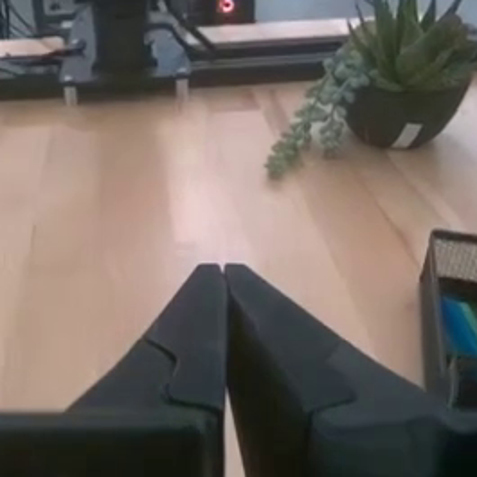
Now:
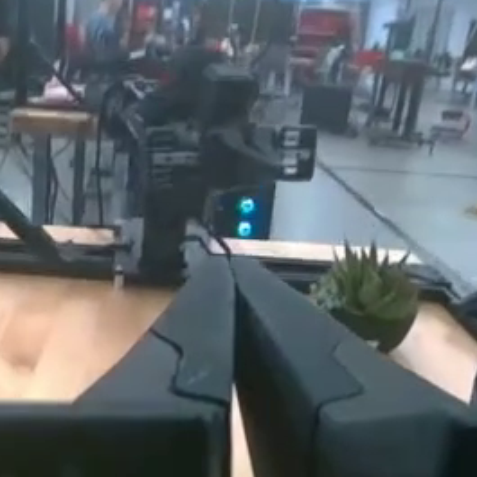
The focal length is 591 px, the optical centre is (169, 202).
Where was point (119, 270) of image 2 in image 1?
[69, 81]
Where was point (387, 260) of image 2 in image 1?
[434, 8]
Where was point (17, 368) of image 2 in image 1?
out of view
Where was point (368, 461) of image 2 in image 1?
on the gripper
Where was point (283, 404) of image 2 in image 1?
on the gripper
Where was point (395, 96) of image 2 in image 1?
out of view
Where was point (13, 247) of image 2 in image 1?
out of view
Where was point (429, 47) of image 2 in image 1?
out of view
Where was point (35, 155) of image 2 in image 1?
out of view
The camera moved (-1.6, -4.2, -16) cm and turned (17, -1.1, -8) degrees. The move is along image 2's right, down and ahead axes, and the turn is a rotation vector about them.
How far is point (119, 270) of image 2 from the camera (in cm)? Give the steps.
Match in image 1: (69, 81)
Lens distortion: small
With the camera's turn undone = (69, 81) rotated by (-17, 1.1, 8) degrees = (88, 246)
Shift in x = 88 - 119 = -31 px
Pixels from centre = 88 - 169 = -81 px
Depth = (focal length * move right - pixels from centre * move ahead) / shift = (591 * (-1.6) - (-81) * (-16)) / (-31) = (-945.6 - 1296) / (-31) = -2241.6 / (-31) = 72.3 cm
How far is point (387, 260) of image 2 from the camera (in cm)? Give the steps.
Match in image 1: (434, 8)
Lens distortion: small
With the camera's turn undone = (434, 8) rotated by (-17, 1.1, 8) degrees = (448, 226)
Shift in x = 448 - 387 = 61 px
Pixels from centre = 448 - 169 = 279 px
Depth = (focal length * move right - pixels from centre * move ahead) / shift = (591 * (-1.6) - 279 * (-16)) / 61 = (-945.6 - (-4464)) / 61 = 3518.4 / 61 = 57.7 cm
